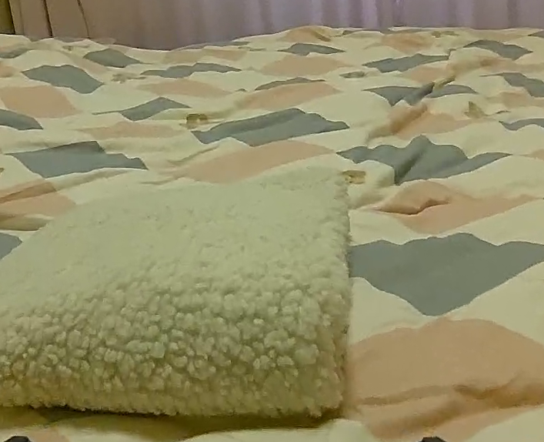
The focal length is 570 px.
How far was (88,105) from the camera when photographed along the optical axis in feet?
3.40

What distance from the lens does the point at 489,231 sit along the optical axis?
50.6cm

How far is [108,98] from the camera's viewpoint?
3.471 ft

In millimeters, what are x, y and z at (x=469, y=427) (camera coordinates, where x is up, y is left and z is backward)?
(-116, -117, -303)

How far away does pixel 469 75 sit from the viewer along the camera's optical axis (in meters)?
1.03

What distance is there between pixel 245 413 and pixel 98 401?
89 mm

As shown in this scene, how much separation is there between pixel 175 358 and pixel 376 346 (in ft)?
0.44

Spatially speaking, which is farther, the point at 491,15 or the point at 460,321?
the point at 491,15

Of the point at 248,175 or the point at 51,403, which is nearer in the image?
the point at 51,403

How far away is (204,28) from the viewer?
212.3 cm

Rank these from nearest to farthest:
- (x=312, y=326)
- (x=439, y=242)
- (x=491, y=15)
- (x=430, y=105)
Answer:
(x=312, y=326)
(x=439, y=242)
(x=430, y=105)
(x=491, y=15)

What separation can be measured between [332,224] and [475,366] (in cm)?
13.1

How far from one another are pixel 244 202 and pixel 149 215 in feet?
0.23

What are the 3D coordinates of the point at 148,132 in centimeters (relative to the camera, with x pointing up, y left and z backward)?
(13.9, 18.7, -86.6)

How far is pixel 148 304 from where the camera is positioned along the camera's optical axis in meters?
0.32

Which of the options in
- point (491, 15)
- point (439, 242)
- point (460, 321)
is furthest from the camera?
point (491, 15)

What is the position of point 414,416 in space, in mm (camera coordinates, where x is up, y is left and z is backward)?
(-112, -85, -313)

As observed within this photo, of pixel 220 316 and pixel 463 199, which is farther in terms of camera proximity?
pixel 463 199

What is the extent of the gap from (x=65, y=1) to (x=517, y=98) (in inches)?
73.96

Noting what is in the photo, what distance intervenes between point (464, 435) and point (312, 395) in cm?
9.2

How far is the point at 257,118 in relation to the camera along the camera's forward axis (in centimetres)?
85.5

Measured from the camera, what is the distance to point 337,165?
0.65 m

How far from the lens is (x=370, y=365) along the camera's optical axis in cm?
35.0
